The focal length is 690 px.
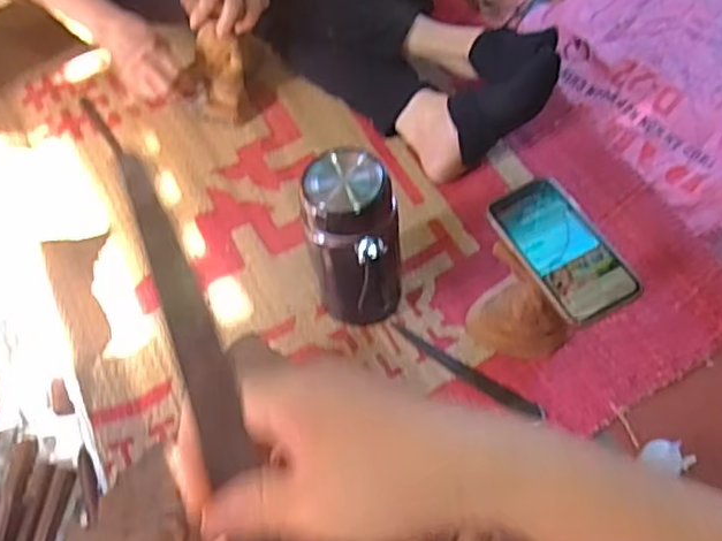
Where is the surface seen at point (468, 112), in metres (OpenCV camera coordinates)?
(0.129, -0.190, 0.831)

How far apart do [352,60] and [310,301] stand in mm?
340

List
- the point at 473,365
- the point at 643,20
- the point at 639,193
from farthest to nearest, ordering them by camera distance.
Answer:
the point at 643,20 → the point at 639,193 → the point at 473,365

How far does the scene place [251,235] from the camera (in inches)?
34.51

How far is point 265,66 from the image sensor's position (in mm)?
1028

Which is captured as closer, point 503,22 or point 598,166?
point 598,166

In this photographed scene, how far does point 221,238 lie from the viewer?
86.8 cm

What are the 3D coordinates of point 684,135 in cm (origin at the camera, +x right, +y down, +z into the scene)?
(42.2, -17.6, 89.5)

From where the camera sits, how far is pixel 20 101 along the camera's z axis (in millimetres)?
1027

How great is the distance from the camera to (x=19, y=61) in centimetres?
107.4

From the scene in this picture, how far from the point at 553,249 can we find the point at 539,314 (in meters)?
0.104

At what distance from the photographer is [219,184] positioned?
917mm

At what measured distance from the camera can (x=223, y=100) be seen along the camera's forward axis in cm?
95.2

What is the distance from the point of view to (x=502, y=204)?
0.654 meters

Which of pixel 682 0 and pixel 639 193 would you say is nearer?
pixel 639 193

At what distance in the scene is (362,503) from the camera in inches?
9.31

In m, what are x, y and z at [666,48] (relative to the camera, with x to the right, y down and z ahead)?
(0.436, -0.316, 0.981)

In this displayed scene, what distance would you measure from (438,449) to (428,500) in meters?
0.017

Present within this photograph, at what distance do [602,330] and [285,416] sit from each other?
1.964ft

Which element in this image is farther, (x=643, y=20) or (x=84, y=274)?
(x=643, y=20)

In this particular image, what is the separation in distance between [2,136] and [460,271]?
671 millimetres

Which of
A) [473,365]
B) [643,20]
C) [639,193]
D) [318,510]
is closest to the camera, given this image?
[318,510]

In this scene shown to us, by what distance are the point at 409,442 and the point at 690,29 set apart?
0.983 m
